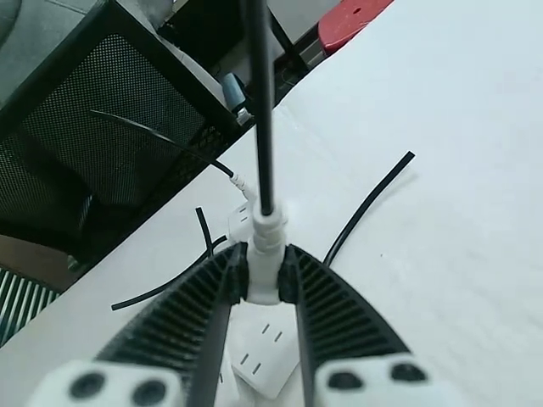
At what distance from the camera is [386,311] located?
0.759ft

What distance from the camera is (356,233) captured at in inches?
10.96

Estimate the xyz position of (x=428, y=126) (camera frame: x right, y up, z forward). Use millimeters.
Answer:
(116, 60, 297)

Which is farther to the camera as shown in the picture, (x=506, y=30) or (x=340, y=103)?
(x=340, y=103)

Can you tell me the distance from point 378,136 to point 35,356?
17.79 inches

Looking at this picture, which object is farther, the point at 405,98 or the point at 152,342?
the point at 405,98

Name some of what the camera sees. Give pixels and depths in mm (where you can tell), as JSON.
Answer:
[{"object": "plug", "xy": [267, 227], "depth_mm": 120}, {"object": "black cord", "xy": [259, 102]}, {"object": "white outlet", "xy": [259, 357], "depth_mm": 236}]

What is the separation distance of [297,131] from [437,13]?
0.176 meters

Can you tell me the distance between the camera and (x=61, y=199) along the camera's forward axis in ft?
2.449

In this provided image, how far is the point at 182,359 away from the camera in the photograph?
85mm

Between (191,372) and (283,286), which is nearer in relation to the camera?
(191,372)

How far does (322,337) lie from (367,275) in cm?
16.9

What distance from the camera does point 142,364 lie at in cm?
8.2

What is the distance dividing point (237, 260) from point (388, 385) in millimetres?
64

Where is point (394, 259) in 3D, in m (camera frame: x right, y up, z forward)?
(0.075, -0.036, 0.248)

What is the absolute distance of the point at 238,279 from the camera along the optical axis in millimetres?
125

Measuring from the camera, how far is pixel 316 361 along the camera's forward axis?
85 mm

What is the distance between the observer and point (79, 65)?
0.527 meters
